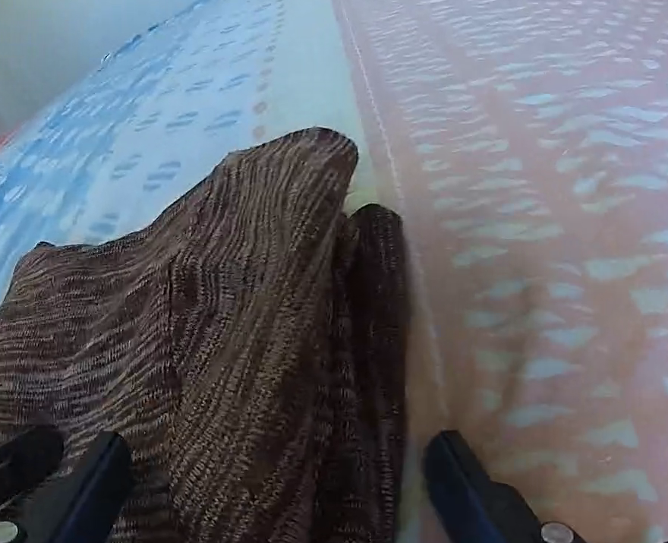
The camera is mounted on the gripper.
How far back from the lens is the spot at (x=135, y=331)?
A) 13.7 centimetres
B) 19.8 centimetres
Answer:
A)
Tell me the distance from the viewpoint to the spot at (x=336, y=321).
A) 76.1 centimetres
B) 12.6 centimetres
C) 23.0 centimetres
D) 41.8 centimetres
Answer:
B)
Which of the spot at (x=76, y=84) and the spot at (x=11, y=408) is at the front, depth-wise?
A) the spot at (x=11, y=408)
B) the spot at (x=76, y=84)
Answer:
A)
